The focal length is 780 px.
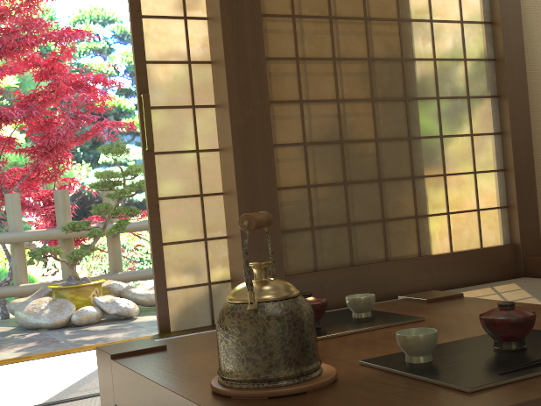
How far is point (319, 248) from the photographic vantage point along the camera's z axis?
4.59 meters

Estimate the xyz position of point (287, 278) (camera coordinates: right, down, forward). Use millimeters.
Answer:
(98, 430, 4427)

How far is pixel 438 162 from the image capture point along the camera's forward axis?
5.01 m

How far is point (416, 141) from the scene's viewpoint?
4.94 m

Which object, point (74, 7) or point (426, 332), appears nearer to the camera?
point (426, 332)

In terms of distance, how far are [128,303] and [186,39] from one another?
7.08ft

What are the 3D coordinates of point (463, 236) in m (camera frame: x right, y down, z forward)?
(1.27, 0.22, 5.08)

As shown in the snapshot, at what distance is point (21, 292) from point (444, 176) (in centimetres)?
351

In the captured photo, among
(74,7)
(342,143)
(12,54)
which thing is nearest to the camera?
(342,143)

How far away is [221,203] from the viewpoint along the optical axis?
4432 millimetres

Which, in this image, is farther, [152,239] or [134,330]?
[134,330]

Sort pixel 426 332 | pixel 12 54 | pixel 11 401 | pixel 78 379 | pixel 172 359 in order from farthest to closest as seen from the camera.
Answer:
1. pixel 12 54
2. pixel 78 379
3. pixel 11 401
4. pixel 172 359
5. pixel 426 332

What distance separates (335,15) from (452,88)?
0.96 meters

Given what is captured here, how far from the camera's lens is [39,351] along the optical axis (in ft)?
15.1

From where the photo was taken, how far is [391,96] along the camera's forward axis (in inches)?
192

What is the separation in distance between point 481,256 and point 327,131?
1.37 metres

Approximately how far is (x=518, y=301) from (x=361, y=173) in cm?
120

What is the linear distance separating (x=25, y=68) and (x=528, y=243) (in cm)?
540

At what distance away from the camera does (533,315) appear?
1.37 meters

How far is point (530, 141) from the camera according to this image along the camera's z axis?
17.2 feet

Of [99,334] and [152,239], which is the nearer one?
[152,239]

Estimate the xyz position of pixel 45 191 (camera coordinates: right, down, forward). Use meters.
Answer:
(-2.24, -0.11, 7.74)

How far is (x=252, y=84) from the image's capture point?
432cm
